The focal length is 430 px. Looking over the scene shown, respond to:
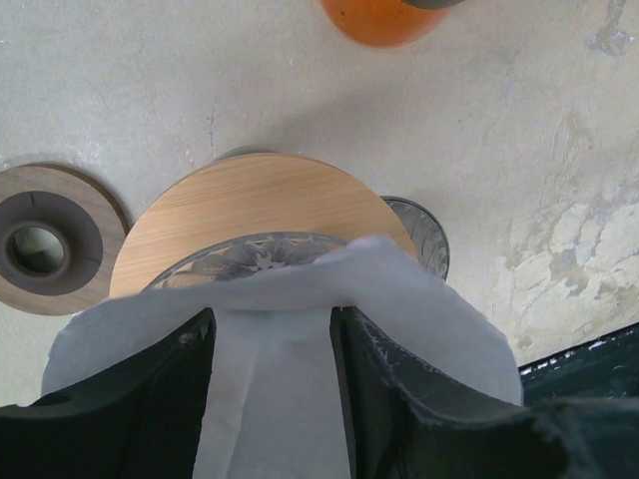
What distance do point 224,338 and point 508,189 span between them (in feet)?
0.859

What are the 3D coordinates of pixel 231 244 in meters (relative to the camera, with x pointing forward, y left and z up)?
(0.151, 0.031, -0.002)

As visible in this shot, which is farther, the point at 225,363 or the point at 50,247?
the point at 50,247

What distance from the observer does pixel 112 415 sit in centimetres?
6.5

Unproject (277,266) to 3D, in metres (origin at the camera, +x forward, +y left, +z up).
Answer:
(0.153, 0.015, -0.010)

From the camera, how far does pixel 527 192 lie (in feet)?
1.089

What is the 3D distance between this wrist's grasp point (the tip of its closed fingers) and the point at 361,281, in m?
0.030

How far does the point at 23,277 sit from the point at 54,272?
0.063 feet

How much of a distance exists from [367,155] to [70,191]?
194 mm

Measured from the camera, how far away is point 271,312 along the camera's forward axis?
0.154m

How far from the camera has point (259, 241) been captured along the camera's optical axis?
151 millimetres

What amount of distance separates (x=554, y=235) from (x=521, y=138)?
0.285ft

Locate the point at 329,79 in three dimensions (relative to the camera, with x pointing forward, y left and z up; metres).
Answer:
(0.280, -0.007, 0.104)

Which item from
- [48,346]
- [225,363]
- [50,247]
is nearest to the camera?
[225,363]

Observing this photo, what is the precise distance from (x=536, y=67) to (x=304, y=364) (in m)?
0.274

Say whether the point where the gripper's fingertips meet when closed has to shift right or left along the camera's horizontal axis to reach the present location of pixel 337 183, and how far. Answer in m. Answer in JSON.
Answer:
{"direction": "right", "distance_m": 0.019}

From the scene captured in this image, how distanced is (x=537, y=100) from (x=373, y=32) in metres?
0.134

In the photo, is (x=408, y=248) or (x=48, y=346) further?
(x=48, y=346)

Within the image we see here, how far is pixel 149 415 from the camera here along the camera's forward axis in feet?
0.261

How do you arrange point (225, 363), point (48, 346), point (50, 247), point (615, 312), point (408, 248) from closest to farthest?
point (225, 363) → point (408, 248) → point (50, 247) → point (48, 346) → point (615, 312)

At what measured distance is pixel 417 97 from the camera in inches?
11.59

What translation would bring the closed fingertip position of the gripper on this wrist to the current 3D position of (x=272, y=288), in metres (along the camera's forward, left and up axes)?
(0.003, 0.004, 0.009)

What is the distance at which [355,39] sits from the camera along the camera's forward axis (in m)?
0.270

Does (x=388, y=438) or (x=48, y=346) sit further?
(x=48, y=346)

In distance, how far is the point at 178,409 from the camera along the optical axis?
98mm

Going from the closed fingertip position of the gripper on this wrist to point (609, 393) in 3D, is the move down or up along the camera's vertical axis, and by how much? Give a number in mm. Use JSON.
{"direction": "down", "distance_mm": 118}

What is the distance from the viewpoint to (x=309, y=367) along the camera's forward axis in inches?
5.88
